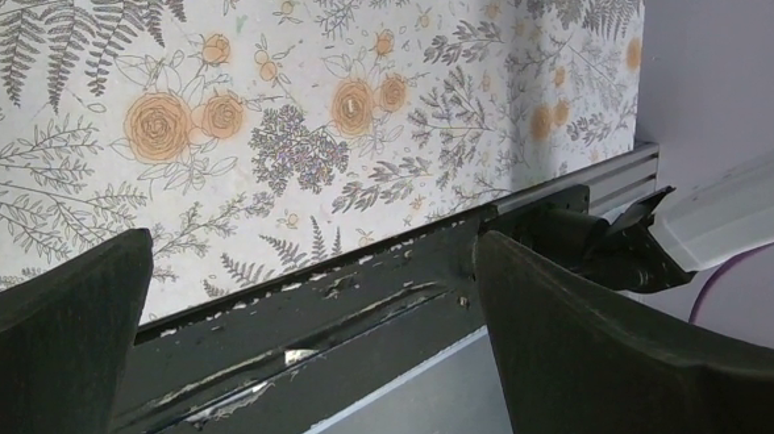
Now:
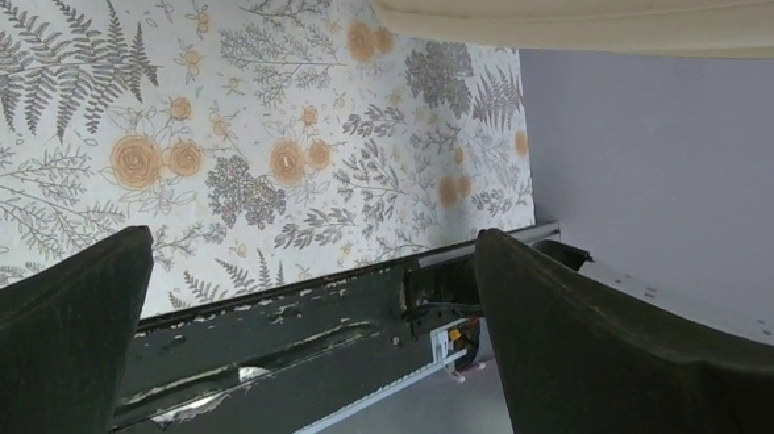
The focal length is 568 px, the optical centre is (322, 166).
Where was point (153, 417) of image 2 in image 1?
[187, 417]
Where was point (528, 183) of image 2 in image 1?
[633, 102]
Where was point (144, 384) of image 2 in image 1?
[175, 383]
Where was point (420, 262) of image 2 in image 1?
[499, 208]
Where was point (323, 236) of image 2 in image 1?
[390, 192]
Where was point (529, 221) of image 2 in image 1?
[627, 147]
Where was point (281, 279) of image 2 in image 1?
[337, 248]
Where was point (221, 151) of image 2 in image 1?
[270, 102]
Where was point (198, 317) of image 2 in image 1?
[238, 304]
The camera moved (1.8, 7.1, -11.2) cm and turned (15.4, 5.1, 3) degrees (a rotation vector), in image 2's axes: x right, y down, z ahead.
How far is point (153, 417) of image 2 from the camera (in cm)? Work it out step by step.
Same point in image 1: (187, 417)
Lens distortion: small
With the camera's turn undone = (187, 417) rotated by (-15.4, -5.1, -3) degrees = (122, 652)
Parallax in y = 652 - 417 = 235 px
Pixels from centre = 652 - 166 = 486 px
Depth = (focal length × move down - pixels from centre × move ahead) / parallax = (568 × 7.1 - 486 × (-11.2)) / 235 = (4032.8 - (-5443.2)) / 235 = 9476 / 235 = 40.3 cm
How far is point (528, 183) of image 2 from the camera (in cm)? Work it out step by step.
Same point in image 1: (633, 102)
Lens distortion: small
With the camera's turn undone = (633, 102) rotated by (-15.4, -5.1, -3) degrees = (571, 241)
Parallax in y = 241 - 183 = 58 px
Pixels from centre = 241 - 166 = 75 px
Depth = (focal length × move down - pixels from centre × move ahead) / parallax = (568 × 7.1 - 75 × (-11.2)) / 58 = (4032.8 - (-840)) / 58 = 4872.8 / 58 = 84.0 cm
